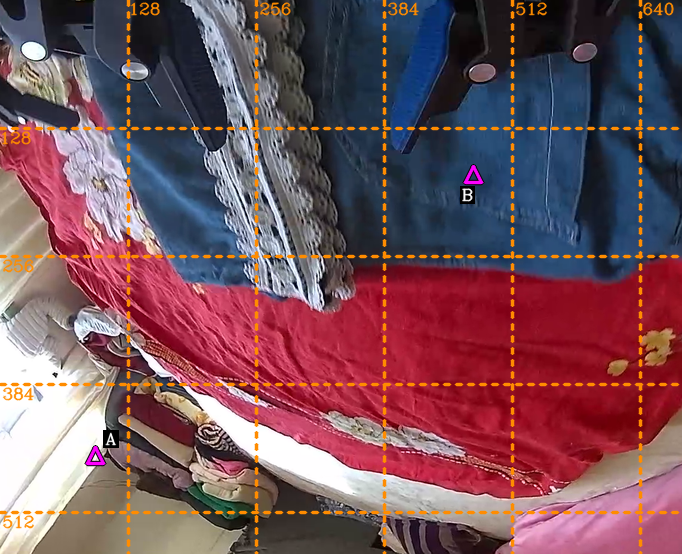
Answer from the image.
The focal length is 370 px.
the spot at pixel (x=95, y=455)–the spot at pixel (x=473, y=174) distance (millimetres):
2300
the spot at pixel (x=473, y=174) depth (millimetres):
142
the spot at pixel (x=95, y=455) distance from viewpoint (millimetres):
1569
